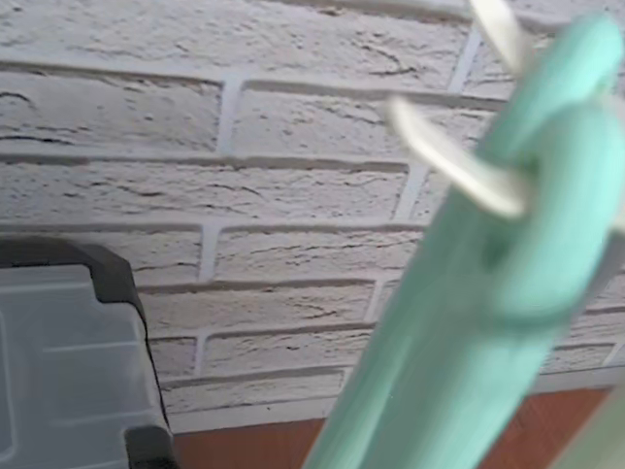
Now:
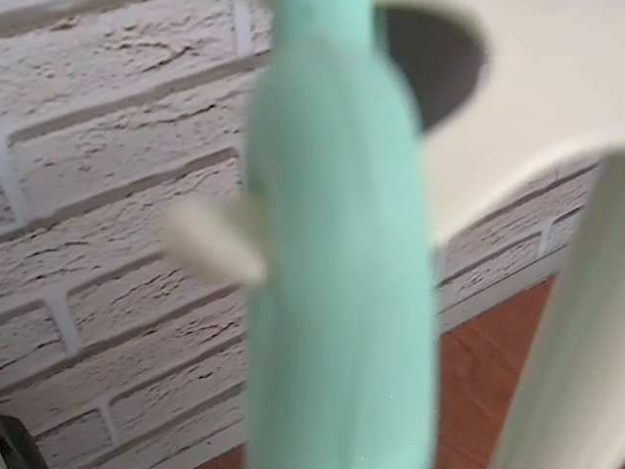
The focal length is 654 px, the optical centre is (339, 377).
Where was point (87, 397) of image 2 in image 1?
[193, 324]
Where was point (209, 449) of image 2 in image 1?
[266, 413]
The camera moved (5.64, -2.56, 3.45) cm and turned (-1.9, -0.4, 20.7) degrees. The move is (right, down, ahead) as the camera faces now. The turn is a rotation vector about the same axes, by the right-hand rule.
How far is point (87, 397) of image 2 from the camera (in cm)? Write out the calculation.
In image 1: (193, 324)
Lens distortion: small
Corrected for the turn = (193, 324) rotated by (1.9, 0.4, -20.7) degrees = (184, 357)
Shift in x = 184 - 87 = 97 px
Pixels from centre = 184 - 339 = -155 px
Depth = (focal length × move right - pixels from centre × move ahead) / shift = (654 × 5.64 - (-155) × 3.45) / 97 = (3688.56 - (-534.75)) / 97 = 4223.31 / 97 = 43.5 cm
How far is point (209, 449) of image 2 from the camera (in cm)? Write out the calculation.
In image 1: (266, 413)
Lens distortion: small
Corrected for the turn = (266, 413) rotated by (1.9, 0.4, -20.7) degrees = (284, 414)
Shift in x = 284 - 209 = 75 px
Pixels from centre = 284 - 339 = -55 px
Depth = (focal length × move right - pixels from centre × move ahead) / shift = (654 × 5.64 - (-55) × 3.45) / 75 = (3688.56 - (-189.75)) / 75 = 3878.31 / 75 = 51.7 cm
